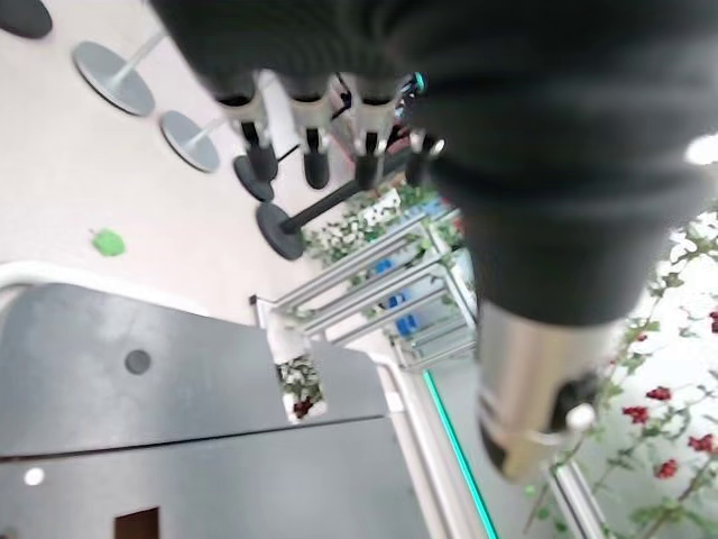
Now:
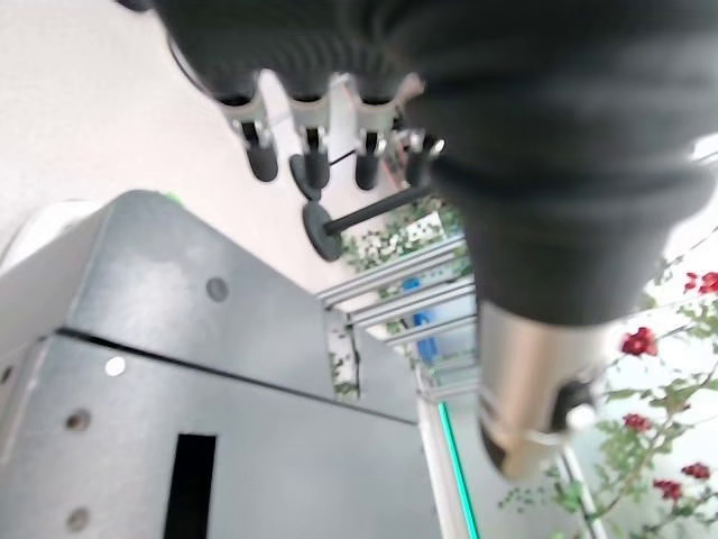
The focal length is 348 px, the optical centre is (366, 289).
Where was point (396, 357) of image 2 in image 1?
[361, 355]
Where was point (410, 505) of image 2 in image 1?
[390, 496]
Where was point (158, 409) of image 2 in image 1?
[89, 503]
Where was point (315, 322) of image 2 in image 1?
[263, 353]
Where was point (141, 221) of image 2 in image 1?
[39, 321]
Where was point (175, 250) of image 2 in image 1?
[83, 337]
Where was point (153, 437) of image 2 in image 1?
[87, 532]
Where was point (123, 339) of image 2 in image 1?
[39, 449]
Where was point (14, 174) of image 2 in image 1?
out of view
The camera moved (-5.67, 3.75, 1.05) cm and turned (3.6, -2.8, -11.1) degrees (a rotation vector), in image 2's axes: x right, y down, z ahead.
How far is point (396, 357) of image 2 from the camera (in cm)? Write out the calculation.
Match in image 1: (361, 355)
Lens distortion: small
Corrected for the turn = (361, 355) rotated by (-3.6, 2.8, 11.1) degrees = (363, 377)
Parallax in x = 363 − 396 = -33 px
Pixels from centre = 363 − 366 = -3 px
Depth = (focal length × move right − pixels from centre × move ahead) / parallax = (348 × (-5.67) − (-3) × 1.05) / (-33) = (-1973.16 − (-3.15)) / (-33) = -1970.01 / (-33) = 59.7 cm
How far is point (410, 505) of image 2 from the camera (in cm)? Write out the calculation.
Match in image 1: (390, 496)
Lens distortion: small
Corrected for the turn = (390, 496) rotated by (-3.6, 2.8, 11.1) degrees = (364, 530)
Parallax in x = 364 − 410 = -46 px
Pixels from centre = 364 − 366 = -2 px
Depth = (focal length × move right − pixels from centre × move ahead) / parallax = (348 × (-5.67) − (-2) × 1.05) / (-46) = (-1973.16 − (-2.1)) / (-46) = -1971.06 / (-46) = 42.8 cm
